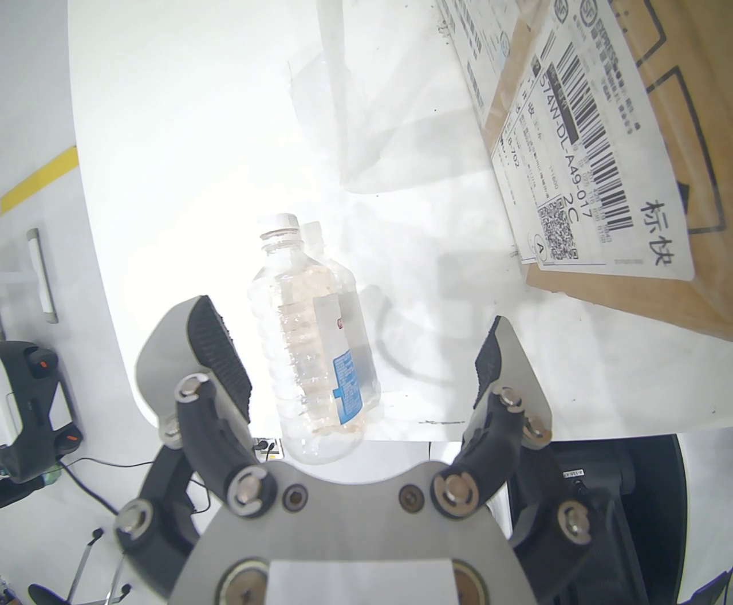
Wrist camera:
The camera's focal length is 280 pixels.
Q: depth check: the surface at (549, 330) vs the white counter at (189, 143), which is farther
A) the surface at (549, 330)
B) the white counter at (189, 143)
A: B
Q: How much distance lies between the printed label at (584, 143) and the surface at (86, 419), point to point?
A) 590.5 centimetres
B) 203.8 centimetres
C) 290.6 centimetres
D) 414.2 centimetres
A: B
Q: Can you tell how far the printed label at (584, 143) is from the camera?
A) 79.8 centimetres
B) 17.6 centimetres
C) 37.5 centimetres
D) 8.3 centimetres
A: D
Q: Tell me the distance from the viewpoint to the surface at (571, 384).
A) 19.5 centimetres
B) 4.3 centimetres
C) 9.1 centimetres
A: A
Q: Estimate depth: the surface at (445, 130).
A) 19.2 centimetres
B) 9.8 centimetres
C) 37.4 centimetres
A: A
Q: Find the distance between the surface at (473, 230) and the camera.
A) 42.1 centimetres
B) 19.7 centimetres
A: B
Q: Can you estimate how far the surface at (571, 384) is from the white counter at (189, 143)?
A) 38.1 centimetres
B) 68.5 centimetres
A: A
